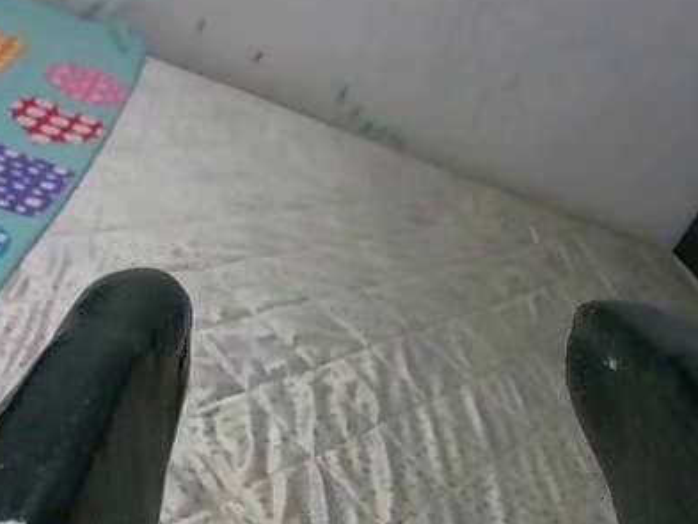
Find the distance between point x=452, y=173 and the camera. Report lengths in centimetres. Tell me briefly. Point x=452, y=173 sits 146.1 cm from the camera.
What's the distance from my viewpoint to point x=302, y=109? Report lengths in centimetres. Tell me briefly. Point x=302, y=109 lies at roughly 142.6 cm from the camera.
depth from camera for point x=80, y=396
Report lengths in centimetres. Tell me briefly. In this image, the depth of point x=80, y=396 is roughly 6.8 cm.
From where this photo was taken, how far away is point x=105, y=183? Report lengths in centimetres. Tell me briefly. Measured from the camera, point x=105, y=183 is 88.9 cm away.
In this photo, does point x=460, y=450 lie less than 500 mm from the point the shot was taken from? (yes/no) no
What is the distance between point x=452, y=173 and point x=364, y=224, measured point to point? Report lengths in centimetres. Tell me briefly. A string stretched from point x=452, y=173 to point x=364, y=224 would measure 42.7 cm.
